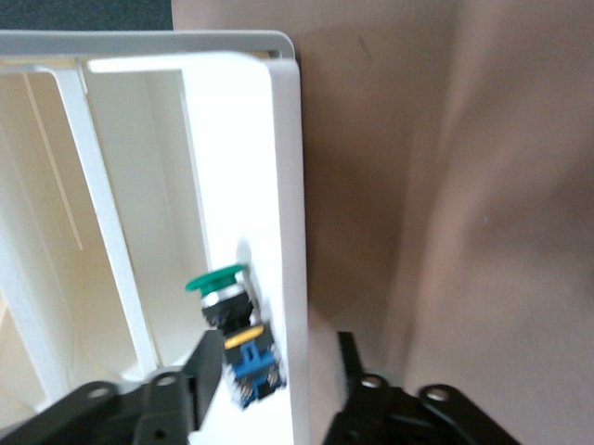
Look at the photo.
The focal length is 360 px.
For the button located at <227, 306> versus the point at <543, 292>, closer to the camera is the point at <543, 292>.
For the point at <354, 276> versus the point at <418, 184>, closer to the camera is the point at <418, 184>.
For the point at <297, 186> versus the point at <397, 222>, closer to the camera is the point at <297, 186>.
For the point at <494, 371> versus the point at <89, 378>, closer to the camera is the point at <494, 371>.
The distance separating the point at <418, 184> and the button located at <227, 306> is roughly 0.125 m.
